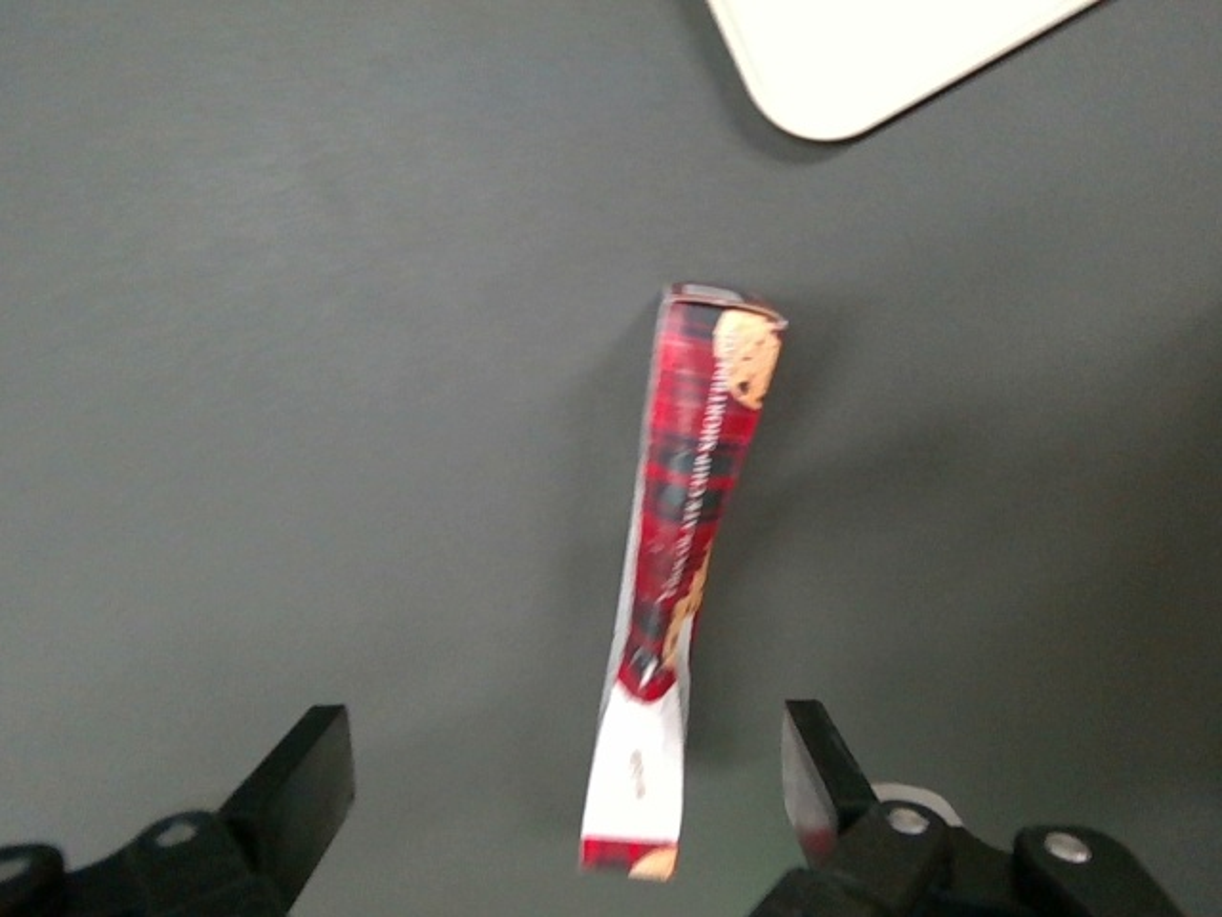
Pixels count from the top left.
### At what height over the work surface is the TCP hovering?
about 0.182 m

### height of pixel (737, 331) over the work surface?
about 0.087 m

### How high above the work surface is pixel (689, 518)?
about 0.091 m

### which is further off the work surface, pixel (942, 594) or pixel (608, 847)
pixel (608, 847)

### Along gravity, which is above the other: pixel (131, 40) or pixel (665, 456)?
pixel (665, 456)

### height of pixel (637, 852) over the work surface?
about 0.082 m

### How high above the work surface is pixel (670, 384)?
about 0.085 m

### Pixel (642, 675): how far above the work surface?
about 0.089 m

